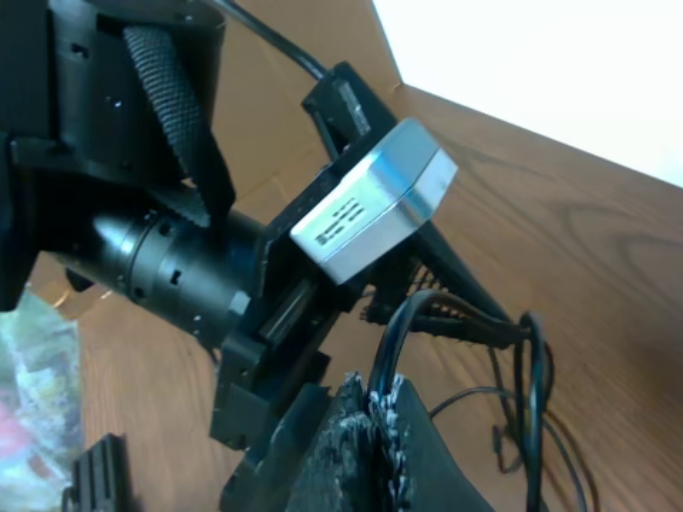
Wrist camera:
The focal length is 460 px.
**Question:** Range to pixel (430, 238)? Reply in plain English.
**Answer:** Its depth is about 21.4 cm.

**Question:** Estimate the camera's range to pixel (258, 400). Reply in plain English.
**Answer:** Estimated at 15.8 cm.

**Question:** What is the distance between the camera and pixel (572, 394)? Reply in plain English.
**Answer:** Its depth is about 42.0 cm.

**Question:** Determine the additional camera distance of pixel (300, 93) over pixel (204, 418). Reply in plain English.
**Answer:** Pixel (300, 93) is farther by 28.6 cm.

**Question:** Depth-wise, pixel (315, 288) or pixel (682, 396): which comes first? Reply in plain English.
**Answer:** Pixel (315, 288) is the nearer one.

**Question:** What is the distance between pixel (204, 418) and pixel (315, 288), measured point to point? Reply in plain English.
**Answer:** About 49.8 cm, straight-line.

